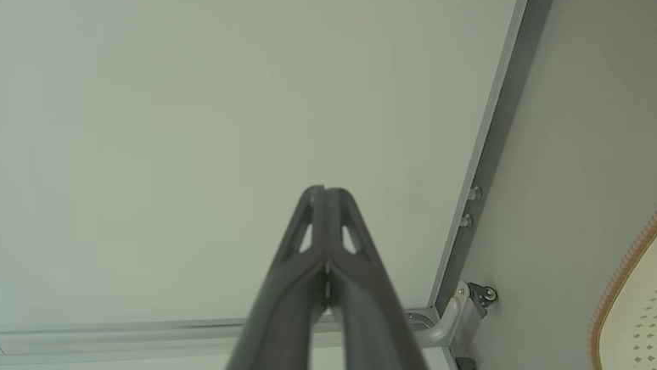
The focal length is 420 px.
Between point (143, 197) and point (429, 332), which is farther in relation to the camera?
point (429, 332)

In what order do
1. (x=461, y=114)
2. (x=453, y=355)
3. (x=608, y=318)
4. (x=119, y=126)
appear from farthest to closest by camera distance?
1. (x=453, y=355)
2. (x=461, y=114)
3. (x=119, y=126)
4. (x=608, y=318)

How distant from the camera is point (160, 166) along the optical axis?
2.694 feet

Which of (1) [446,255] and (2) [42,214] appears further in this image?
(1) [446,255]

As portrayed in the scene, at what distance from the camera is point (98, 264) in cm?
94.2

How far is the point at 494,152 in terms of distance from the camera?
957mm

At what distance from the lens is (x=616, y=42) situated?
0.607 metres

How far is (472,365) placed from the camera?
1074 millimetres

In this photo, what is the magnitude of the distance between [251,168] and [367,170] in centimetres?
24.5

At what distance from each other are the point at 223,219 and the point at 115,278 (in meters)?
0.316

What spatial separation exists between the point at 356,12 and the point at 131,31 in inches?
14.99

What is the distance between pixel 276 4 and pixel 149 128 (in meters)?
0.332

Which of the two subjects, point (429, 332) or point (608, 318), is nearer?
point (608, 318)

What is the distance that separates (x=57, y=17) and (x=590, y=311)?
984mm

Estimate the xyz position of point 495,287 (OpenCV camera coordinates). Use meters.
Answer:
(0.378, 0.232, 0.970)

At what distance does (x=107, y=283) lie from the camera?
980 millimetres

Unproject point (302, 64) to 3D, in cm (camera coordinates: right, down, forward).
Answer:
(-4.7, -21.7, 74.1)

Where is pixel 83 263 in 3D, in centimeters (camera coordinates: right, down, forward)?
(-56.1, 18.0, 93.6)

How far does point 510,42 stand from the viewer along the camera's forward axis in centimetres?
76.0

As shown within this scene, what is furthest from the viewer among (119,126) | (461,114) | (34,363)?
(34,363)

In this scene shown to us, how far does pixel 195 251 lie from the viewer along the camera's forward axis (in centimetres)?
96.0

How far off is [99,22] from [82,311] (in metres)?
0.731

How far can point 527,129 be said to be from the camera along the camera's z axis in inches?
32.75
